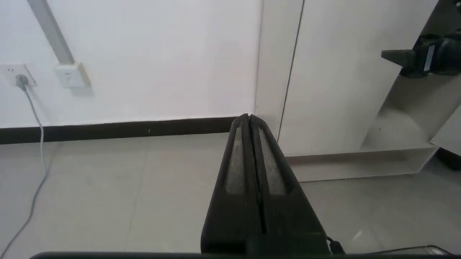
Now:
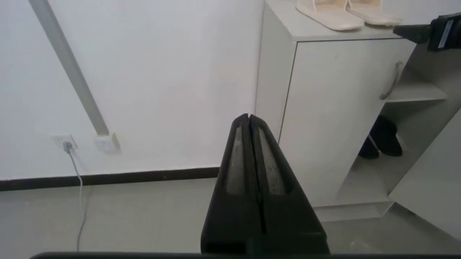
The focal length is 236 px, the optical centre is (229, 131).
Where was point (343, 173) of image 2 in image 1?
[380, 92]
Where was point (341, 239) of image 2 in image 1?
[370, 200]
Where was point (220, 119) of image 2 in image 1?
[216, 45]
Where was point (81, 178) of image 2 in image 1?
[43, 129]
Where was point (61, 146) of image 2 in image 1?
[13, 80]
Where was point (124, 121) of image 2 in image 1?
[94, 44]
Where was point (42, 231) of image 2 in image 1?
out of view
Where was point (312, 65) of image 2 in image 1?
out of view
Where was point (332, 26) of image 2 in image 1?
out of view
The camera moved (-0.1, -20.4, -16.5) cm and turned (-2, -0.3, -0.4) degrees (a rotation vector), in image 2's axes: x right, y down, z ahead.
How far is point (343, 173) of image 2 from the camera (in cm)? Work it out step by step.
Same point in image 1: (380, 92)
Lens distortion: small
Corrected for the turn = (380, 92) rotated by (2, 0.3, 0.4) degrees = (383, 84)
Disparity in y = 84 - 173 = -89 px
Pixels from centre = 84 - 131 = -47 px
Depth = (focal length · move down - pixels from centre · move ahead) / disparity = (236 · (-20.4) - (-47) · (-16.5)) / (-89) = (-4814.4 - 775.5) / (-89) = -5589.9 / (-89) = 62.8 cm
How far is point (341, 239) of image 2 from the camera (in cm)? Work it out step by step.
Same point in image 1: (370, 200)
Lens distortion: small
Corrected for the turn = (370, 200) rotated by (2, 0.3, 0.4) degrees = (370, 192)
Disparity in y = 192 - 239 = -47 px
Pixels from centre = 192 - 131 = 61 px
Depth = (focal length · move down - pixels from centre · move ahead) / disparity = (236 · (-20.4) - 61 · (-16.5)) / (-47) = (-4814.4 - (-1006.5)) / (-47) = -3807.9 / (-47) = 81.0 cm
